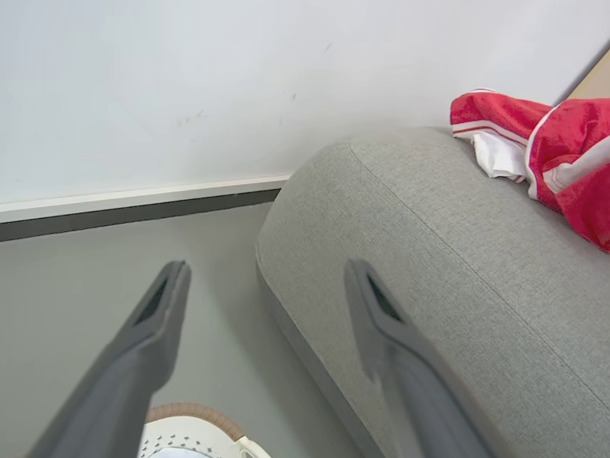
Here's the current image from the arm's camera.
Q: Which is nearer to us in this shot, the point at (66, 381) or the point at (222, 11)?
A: The closer one is the point at (66, 381).
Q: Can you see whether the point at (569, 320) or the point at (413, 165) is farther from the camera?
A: The point at (413, 165) is deeper.
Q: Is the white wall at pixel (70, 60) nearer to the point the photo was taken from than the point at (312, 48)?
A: yep
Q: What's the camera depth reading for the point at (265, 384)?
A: The camera is 55.3 cm from the point at (265, 384).
